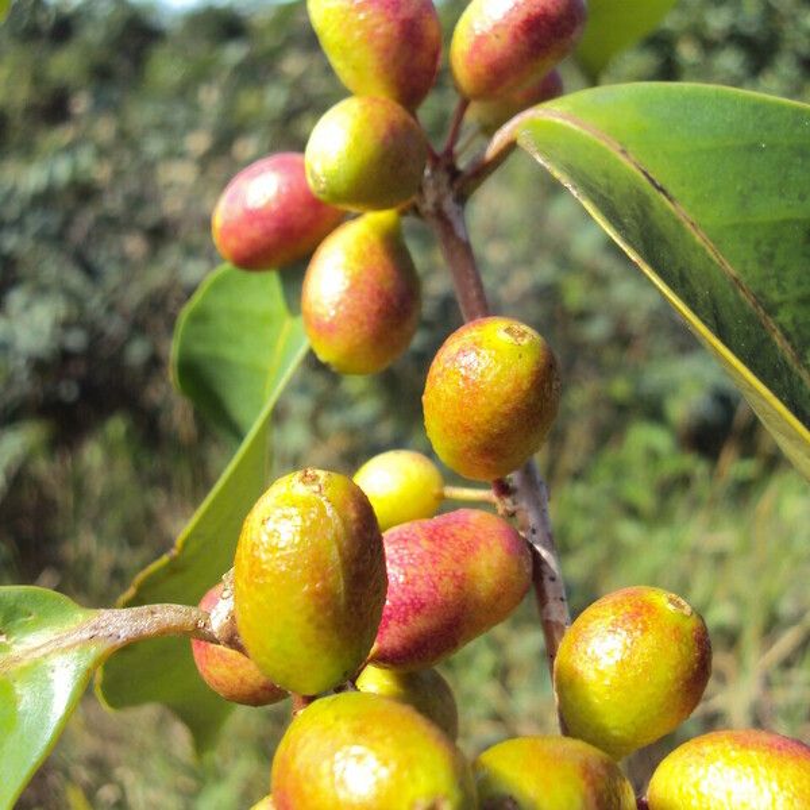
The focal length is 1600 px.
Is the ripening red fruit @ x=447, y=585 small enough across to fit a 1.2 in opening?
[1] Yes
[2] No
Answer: 1
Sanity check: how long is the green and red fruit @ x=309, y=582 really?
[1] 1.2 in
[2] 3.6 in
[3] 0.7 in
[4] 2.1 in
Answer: 3
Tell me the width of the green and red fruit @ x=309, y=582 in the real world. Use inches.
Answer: 0.5 in
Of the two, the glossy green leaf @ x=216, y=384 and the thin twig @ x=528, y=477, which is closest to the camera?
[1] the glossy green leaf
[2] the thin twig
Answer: 2
